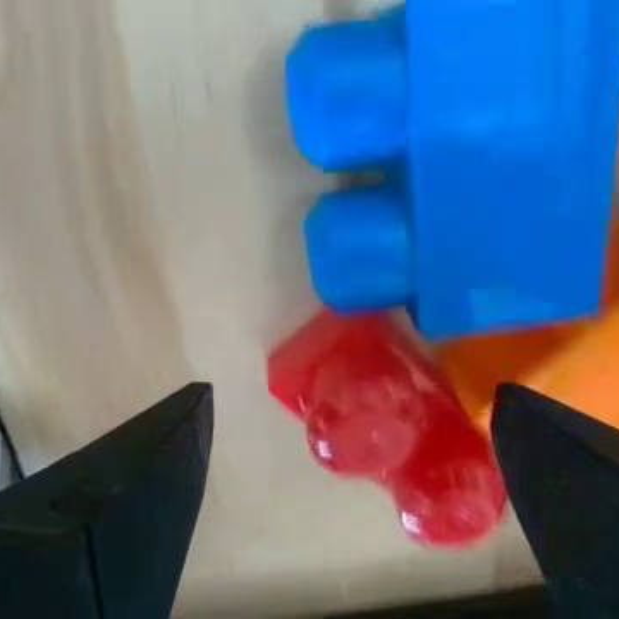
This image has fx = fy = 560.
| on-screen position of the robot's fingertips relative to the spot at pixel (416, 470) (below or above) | above |
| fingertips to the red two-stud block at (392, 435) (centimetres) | 1.6 |
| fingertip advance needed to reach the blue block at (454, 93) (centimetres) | 0.8 |
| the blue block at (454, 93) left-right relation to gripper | right |
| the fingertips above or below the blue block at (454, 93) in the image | below |
